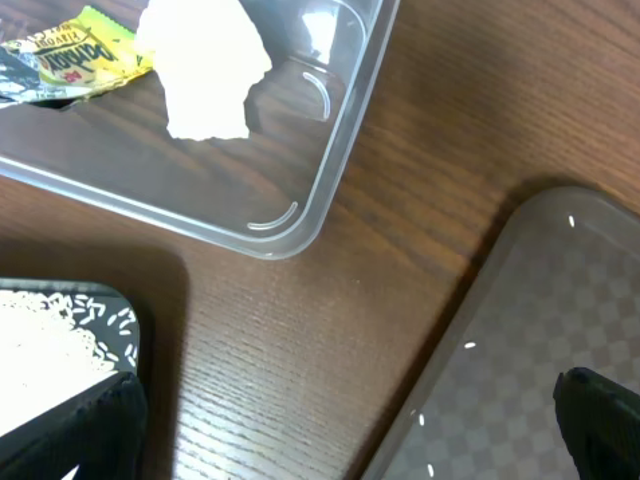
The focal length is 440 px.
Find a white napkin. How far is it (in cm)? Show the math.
Position in the image: (197, 32)
Edge pixels: (154, 69), (269, 69)
Apparent size = 269 − 154 = 115 px
True size ≈ 6.3 cm
Depth = focal length × true size ÷ apparent size = 440 × 6.3 ÷ 115 = 24.1 cm
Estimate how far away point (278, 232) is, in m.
0.256
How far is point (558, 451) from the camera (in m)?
0.258
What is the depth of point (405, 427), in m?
0.251
